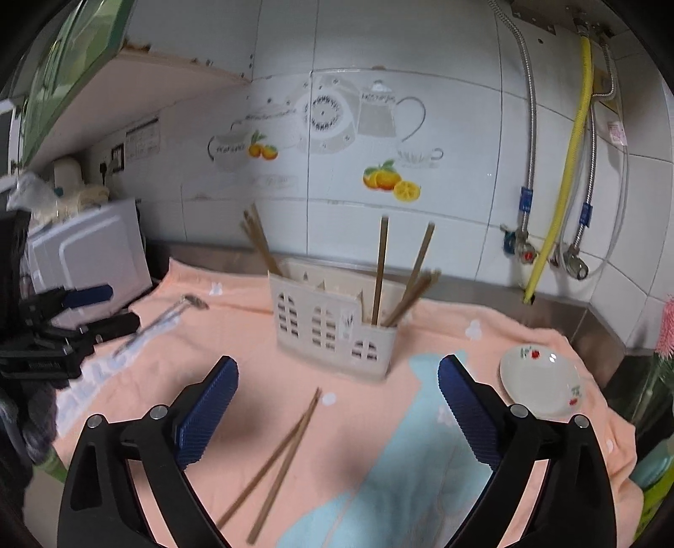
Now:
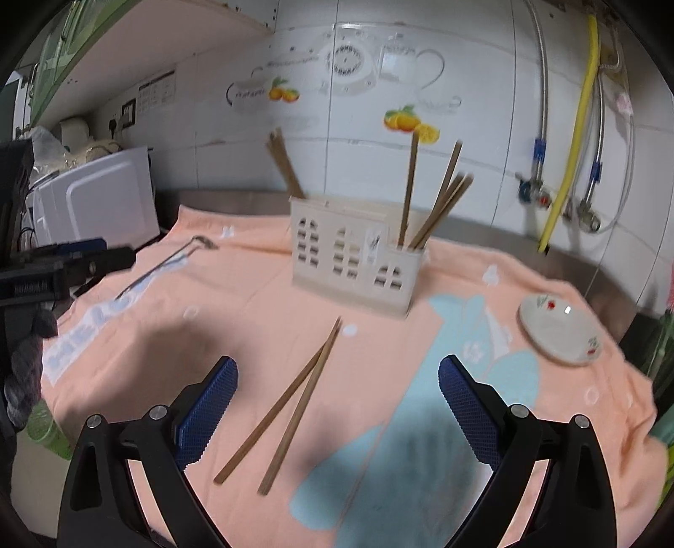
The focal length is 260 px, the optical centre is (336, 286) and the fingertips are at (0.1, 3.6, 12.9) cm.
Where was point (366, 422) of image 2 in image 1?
[342, 482]
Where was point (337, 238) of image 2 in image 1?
[314, 315]
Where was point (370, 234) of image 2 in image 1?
[344, 313]
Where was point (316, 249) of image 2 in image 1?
[296, 322]
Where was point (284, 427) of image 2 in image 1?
[268, 489]
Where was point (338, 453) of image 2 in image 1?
[316, 510]
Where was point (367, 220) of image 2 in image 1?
[341, 300]
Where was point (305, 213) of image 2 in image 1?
[282, 289]
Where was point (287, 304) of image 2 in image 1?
[271, 372]
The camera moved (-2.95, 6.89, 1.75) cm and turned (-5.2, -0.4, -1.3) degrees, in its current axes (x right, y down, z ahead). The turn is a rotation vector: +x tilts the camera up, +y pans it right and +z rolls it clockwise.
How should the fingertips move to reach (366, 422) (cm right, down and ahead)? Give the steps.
Same point in image 1: (342, 482)
Lens distortion: too large to triangulate
Depth by eye ≈ 23.0 cm
Right of the camera ≈ 3.0 cm
Down from the camera ≈ 13.3 cm
Offset = (right, down, depth) - fingertips = (3.0, 13.3, 23.0) - (0.1, 3.6, 12.9) = (2.9, 9.7, 10.1) cm
Between the fingers? no
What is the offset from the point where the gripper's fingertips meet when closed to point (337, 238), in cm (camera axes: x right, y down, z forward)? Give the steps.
Same point in image 1: (314, 315)
Lens distortion: small
Corrected for the turn = (314, 315) rotated by (5.2, 0.4, 1.3) degrees = (316, 291)
Disparity in y = 291 - 238 = 53 px
Pixels from centre = 291 - 286 = 5 px
Depth = (focal length × move down - pixels from centre × move ahead) / disparity = (260 × 6.89 - 5 × 1.75) / 53 = (1791.4 - 8.75) / 53 = 1782.65 / 53 = 33.6 cm
Right of the camera = (x - centre x) × depth / focal length = (337 - 336) × 33.6 / 260 = 0.1 cm
Down from the camera = (y - centre y) × depth / focal length = (238 - 286) × 33.6 / 260 = -6.2 cm
Offset = (right, down, depth) - fingertips = (0.1, -6.2, 33.6) - (0.1, 3.6, 12.9) = (0.0, -9.8, 20.7) cm
Between the fingers? no
